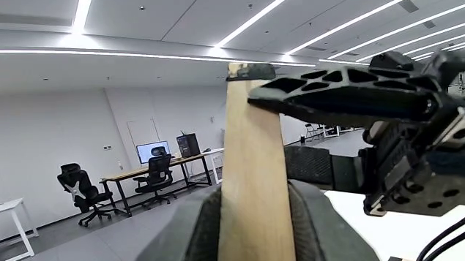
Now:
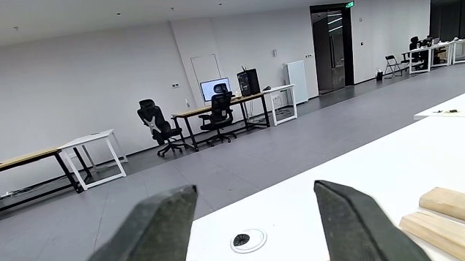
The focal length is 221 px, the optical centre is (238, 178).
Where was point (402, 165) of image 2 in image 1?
hidden
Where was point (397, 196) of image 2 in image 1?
out of view
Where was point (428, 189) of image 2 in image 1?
hidden
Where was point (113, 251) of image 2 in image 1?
on the gripper
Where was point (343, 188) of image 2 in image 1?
on the gripper
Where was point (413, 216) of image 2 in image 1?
out of view
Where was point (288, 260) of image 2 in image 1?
out of view
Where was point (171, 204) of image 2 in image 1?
on the gripper
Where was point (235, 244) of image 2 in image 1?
out of view
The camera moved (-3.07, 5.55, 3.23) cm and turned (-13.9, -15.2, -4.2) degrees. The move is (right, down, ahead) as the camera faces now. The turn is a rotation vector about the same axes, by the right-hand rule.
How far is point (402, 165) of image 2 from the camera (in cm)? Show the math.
Match in image 1: hidden, so can't triangulate
Depth ≈ 45.9 cm
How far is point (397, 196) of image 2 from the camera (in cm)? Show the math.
Match in image 1: out of view, so can't triangulate
Depth ≈ 36.5 cm
